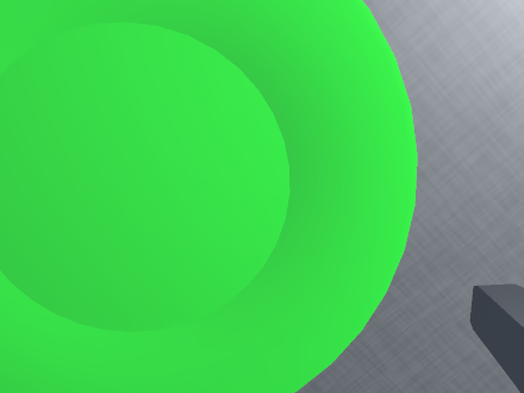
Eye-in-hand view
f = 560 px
Operator: how far till the fingertips are even with the spot at pixel (101, 338)
Robot: Roughly 5.0 inches.
Operator: how far till the fingertips are even with the plate near (123, 173)
Robot: Roughly 5.1 inches.
Operator: how far till the fingertips are even with the spot at pixel (438, 337)
Robot: Roughly 5.4 inches.
Operator: how far till the fingertips are even with the spot at pixel (497, 126)
Robot: Roughly 5.4 inches.
Operator: In the image, to point at the spot at pixel (101, 338), up or down for the end effector?
Robot: Down, toward the spot at pixel (101, 338).
Operator: pointing line of jaws within 2 inches of the plate near (123, 173)
(yes/no)
Robot: yes
Operator: What would it take, sideways and vertically, for the arm to point at the spot at pixel (438, 337)?
Robot: The offset is 4.4 inches to the right and 3.7 inches down.
